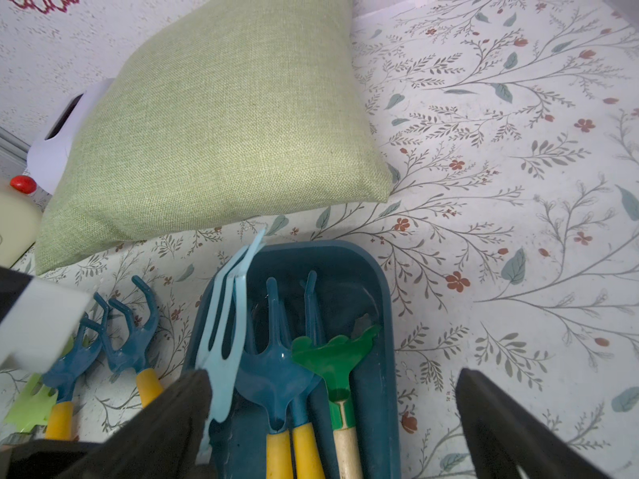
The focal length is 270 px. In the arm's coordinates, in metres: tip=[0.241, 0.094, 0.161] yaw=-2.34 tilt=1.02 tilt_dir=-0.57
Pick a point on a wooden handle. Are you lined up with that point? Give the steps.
Wooden handle: at (345, 436)
Where the gripper would land if lowered vertically: (392, 396)
Offset right in the picture: about -0.033 m
Offset up in the picture: about -0.025 m
Picture right, in the arm's axes = (cos(yaw), sin(yaw)) = (cos(-2.34), sin(-2.34)) = (-0.696, -0.718)
Picture up, in the arm's axes = (-sin(yaw), cos(yaw)) = (0.718, -0.696)
Move = offset right * picture right + offset up * picture up = -0.033 * (-0.696, -0.718) + (-0.025) * (0.718, -0.696) = (0.005, 0.041) m
Target = tip + move = (0.241, 0.094) + (0.005, 0.041) = (0.246, 0.135) m
Length of the move = sqrt(0.005^2 + 0.041^2) = 0.041 m
Lined up (within 0.02 m)? 0.041 >= 0.02, so no
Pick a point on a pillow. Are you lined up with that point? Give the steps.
Pillow: at (225, 132)
Where the gripper would land if lowered vertically: (392, 396)
Offset right in the picture: about -0.118 m
Offset up in the picture: about 0.198 m
Picture right, in the arm's axes = (cos(yaw), sin(yaw)) = (cos(-2.34), sin(-2.34)) = (-0.696, -0.718)
Picture up, in the arm's axes = (-sin(yaw), cos(yaw)) = (0.718, -0.696)
Move = offset right * picture right + offset up * picture up = -0.118 * (-0.696, -0.718) + 0.198 * (0.718, -0.696) = (0.224, -0.053) m
Target = tip + move = (0.241, 0.094) + (0.224, -0.053) = (0.465, 0.041) m
Length of the move = sqrt(0.224^2 + (-0.053)^2) = 0.230 m
Lined up (within 0.02 m)? 0.230 >= 0.02, so no
